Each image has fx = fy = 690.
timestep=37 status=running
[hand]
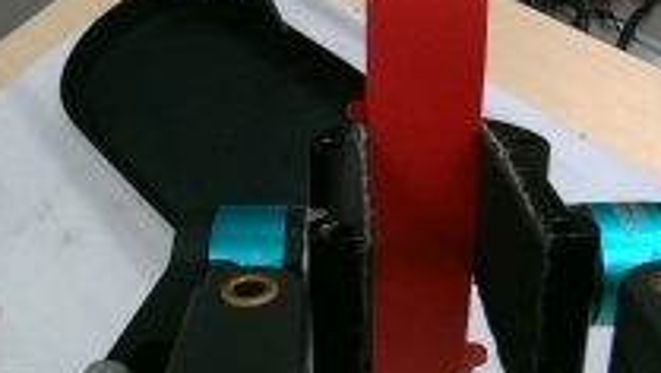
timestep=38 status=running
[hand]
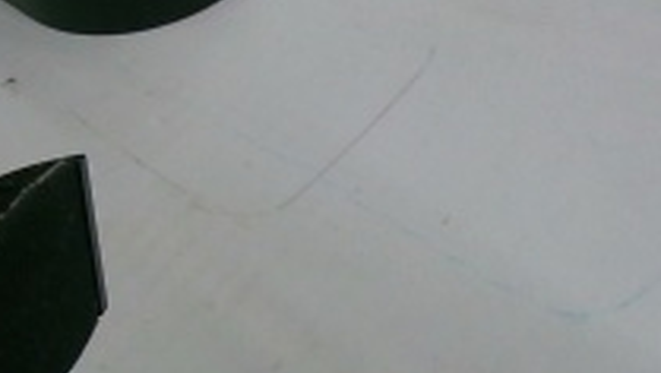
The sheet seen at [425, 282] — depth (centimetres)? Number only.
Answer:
25.1
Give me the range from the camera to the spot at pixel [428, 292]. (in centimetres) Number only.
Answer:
24.9
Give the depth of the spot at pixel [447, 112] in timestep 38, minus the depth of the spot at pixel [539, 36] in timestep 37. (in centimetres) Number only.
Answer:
-18.4
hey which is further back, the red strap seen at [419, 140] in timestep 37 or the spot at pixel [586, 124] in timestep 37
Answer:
spot at pixel [586, 124] in timestep 37
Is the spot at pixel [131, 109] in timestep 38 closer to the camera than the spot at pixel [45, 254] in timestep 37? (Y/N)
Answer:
Y
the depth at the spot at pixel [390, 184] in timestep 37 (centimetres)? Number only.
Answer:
10.1
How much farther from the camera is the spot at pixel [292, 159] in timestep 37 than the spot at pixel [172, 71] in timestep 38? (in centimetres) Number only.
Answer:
11.9
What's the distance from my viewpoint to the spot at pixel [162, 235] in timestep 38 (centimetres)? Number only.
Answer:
27.6
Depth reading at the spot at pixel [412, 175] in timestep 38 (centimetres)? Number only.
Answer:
28.3
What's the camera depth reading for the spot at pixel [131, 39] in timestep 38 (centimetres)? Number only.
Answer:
35.4
